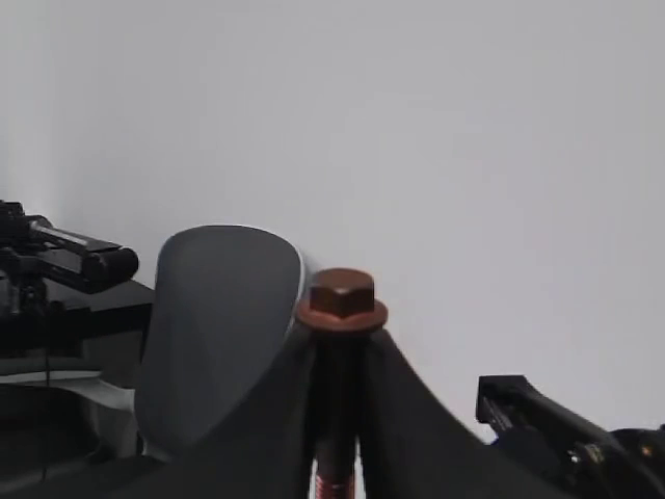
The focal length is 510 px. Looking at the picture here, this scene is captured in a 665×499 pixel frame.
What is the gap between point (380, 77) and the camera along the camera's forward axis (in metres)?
0.839

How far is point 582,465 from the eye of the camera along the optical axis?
152mm

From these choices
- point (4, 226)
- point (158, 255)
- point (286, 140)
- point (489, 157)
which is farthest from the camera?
point (158, 255)

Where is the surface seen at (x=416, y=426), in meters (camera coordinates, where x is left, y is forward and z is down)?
(-0.012, 0.077, 0.030)

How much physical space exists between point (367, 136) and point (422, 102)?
117 mm

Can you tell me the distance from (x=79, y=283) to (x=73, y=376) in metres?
0.230

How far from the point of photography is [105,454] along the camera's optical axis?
5.758 ft

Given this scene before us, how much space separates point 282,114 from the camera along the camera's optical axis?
1.000 meters

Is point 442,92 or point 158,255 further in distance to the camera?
point 158,255

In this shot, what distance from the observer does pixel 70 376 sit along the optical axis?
1143mm

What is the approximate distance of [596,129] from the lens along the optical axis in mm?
639

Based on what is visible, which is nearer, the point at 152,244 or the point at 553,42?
the point at 553,42

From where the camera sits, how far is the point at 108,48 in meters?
1.460

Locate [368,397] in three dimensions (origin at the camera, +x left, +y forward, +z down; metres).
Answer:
(-0.006, 0.095, 0.032)

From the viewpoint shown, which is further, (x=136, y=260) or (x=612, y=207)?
(x=136, y=260)

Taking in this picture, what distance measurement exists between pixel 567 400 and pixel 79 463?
65.18 inches

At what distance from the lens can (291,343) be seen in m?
0.105

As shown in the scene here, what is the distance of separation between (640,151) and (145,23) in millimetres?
1177

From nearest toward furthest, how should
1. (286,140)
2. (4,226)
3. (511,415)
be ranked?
(511,415) → (286,140) → (4,226)

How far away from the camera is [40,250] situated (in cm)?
117.7

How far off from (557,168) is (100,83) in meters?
1.319

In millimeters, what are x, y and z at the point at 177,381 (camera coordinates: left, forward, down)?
(328, 1085, 323)

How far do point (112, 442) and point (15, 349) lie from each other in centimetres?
73.8
